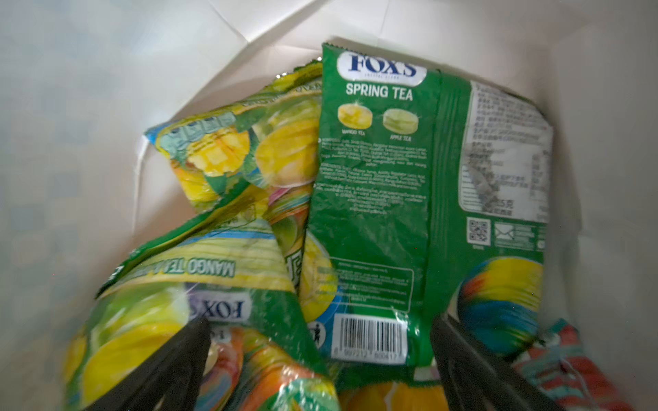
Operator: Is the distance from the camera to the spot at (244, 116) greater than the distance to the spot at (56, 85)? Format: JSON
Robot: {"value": true}
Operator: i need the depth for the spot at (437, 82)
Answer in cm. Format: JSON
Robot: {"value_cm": 11.6}
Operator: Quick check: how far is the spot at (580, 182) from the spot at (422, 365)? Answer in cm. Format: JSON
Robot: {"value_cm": 10.7}
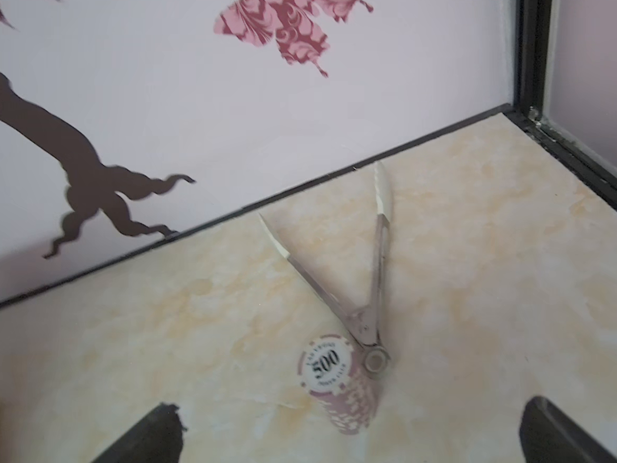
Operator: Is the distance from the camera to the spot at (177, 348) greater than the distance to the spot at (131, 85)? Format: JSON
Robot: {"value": false}
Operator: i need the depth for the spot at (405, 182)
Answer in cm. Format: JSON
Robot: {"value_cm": 42.2}
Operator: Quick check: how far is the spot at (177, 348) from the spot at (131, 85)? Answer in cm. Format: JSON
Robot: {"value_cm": 29.5}
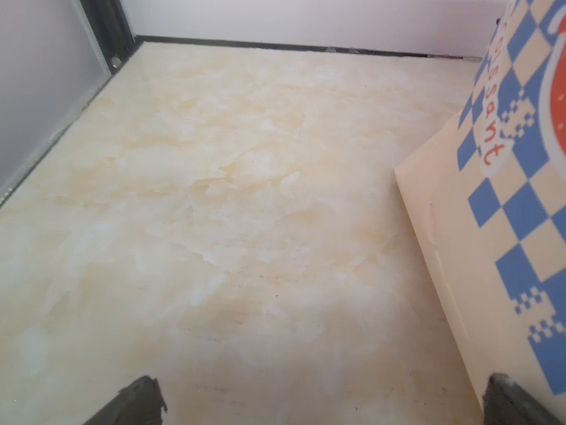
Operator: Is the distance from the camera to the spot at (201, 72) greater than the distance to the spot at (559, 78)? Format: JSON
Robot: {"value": true}
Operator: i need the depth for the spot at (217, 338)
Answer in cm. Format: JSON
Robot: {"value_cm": 18.2}
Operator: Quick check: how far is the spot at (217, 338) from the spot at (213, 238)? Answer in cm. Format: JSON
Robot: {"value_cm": 6.2}
